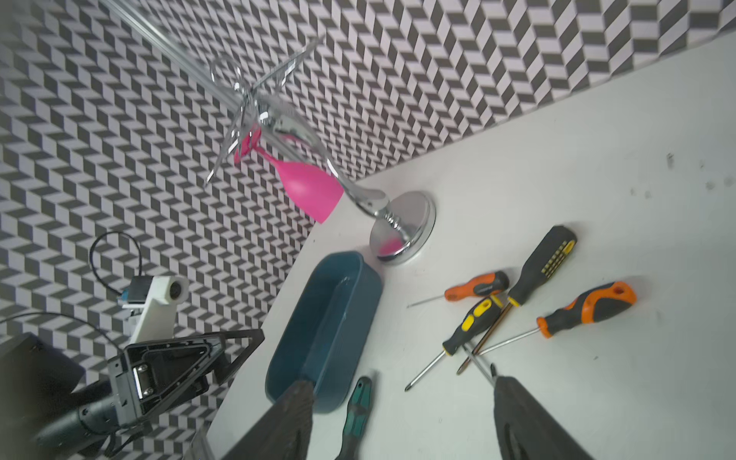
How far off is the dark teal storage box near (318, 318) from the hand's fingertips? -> approx. 0.420m
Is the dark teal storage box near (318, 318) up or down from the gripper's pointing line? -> down
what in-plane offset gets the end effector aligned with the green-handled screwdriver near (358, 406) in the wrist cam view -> 0.037m left / 0.232m down
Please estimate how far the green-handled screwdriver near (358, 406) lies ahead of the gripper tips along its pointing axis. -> approx. 0.138m
